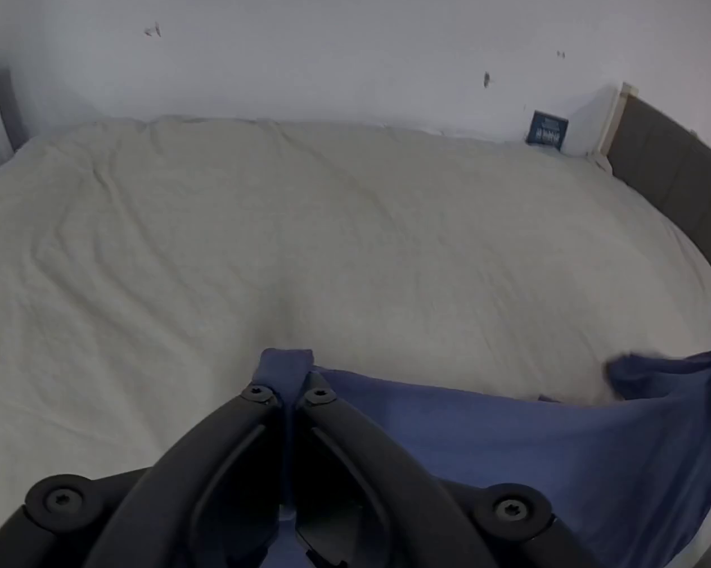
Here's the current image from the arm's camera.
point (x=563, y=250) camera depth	54 cm.
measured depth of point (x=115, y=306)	31 cm.
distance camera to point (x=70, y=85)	58 cm.
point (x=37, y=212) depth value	37 cm.
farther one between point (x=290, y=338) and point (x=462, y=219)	Point (x=462, y=219).
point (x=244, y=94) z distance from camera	75 cm.
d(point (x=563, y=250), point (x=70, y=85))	140 cm.
